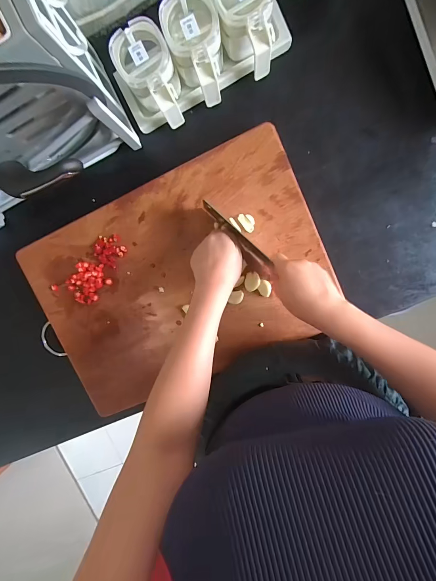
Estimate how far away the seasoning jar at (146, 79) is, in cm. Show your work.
Edges: (128, 21), (175, 129)
True size ≈ 17.1 cm
Size in pixels = √((175 - 128)² + (129 - 21)²) = 118 px
Focal length ≈ 290 px
Distance from the camera = focal length · true size / size in pixels = 290 · 17.1 / 118 = 42.0 cm
